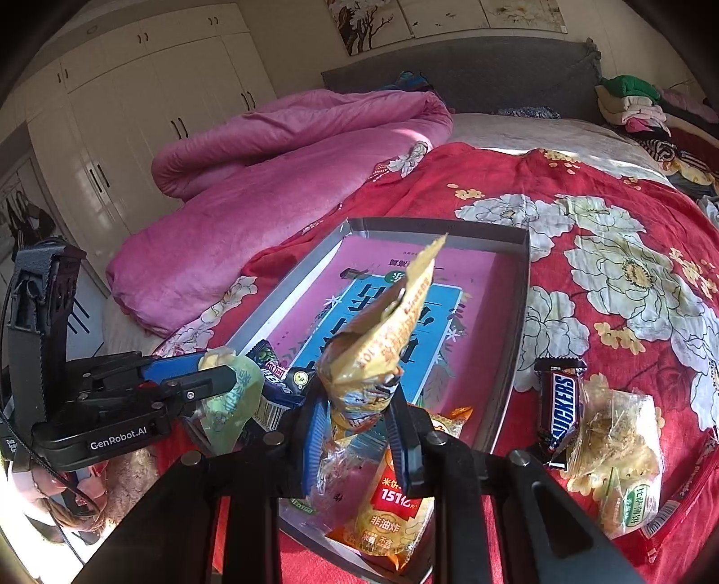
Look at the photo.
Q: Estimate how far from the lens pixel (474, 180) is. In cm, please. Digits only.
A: 40.2
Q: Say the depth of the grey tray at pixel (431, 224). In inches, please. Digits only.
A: 11.5
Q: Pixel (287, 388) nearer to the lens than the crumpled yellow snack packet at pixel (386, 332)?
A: nope
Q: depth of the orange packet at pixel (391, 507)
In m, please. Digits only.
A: 0.114
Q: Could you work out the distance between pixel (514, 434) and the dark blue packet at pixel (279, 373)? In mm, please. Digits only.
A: 171
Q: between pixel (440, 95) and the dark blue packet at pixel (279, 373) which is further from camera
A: pixel (440, 95)
